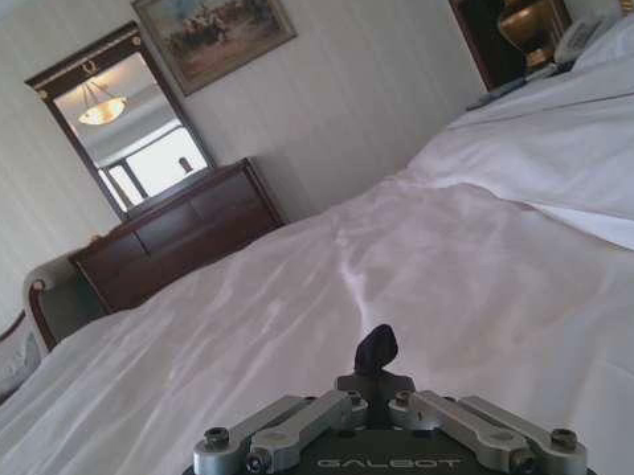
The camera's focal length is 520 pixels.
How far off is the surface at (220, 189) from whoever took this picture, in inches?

113.9 in.

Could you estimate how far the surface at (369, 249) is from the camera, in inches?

31.1 in.

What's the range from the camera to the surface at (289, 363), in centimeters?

53.7 cm.

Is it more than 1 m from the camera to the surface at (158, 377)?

No.

